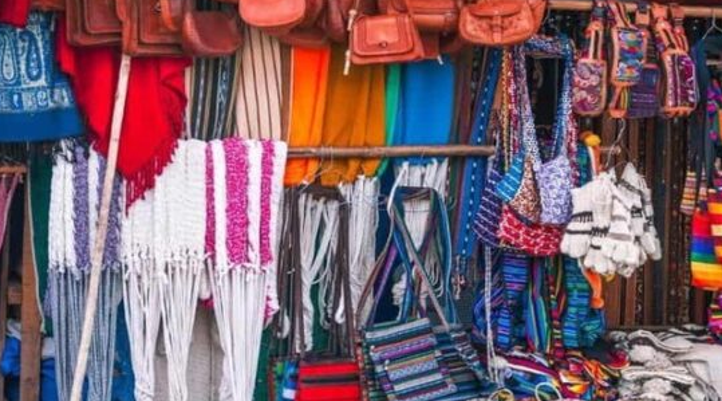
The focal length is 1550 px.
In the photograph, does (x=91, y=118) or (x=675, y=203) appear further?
(x=675, y=203)

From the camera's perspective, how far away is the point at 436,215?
6269 mm

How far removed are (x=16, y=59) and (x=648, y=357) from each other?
278 centimetres

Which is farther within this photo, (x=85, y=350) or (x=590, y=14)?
(x=590, y=14)

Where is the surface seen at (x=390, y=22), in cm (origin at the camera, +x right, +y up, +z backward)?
(11, 68, -589)

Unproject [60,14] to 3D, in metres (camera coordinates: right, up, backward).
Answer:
(-1.12, 0.70, -5.78)

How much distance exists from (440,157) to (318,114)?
0.55 m

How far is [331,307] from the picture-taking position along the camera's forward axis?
6156 mm

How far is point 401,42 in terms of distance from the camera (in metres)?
5.89

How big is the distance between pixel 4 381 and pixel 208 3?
68.4 inches

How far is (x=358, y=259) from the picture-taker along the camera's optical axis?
626cm

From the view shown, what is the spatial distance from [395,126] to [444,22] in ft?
1.70

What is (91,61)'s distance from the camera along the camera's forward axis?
5835 mm

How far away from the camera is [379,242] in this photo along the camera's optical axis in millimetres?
6365

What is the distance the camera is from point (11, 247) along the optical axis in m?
6.34

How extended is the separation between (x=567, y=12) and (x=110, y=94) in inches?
79.8

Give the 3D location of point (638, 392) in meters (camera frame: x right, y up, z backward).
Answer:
(1.11, -0.77, -6.21)

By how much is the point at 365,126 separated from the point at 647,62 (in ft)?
3.90

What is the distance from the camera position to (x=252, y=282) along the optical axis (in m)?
5.94

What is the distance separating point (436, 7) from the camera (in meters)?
5.98
